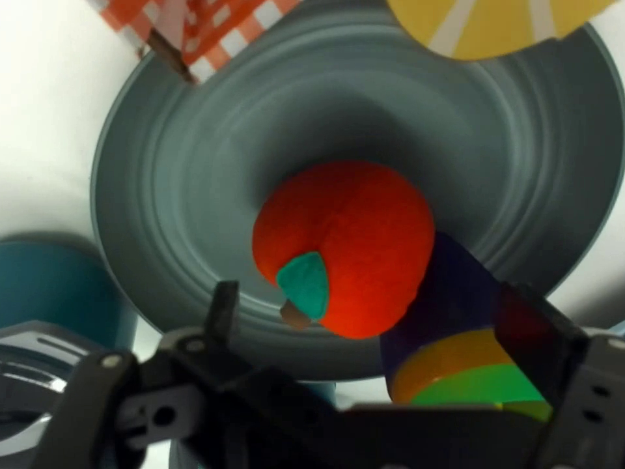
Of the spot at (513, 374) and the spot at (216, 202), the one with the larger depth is the spot at (216, 202).
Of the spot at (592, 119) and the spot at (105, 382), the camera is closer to the spot at (105, 382).
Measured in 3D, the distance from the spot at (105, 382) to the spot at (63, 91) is 15.8 cm.
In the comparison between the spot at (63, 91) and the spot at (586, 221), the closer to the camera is the spot at (63, 91).
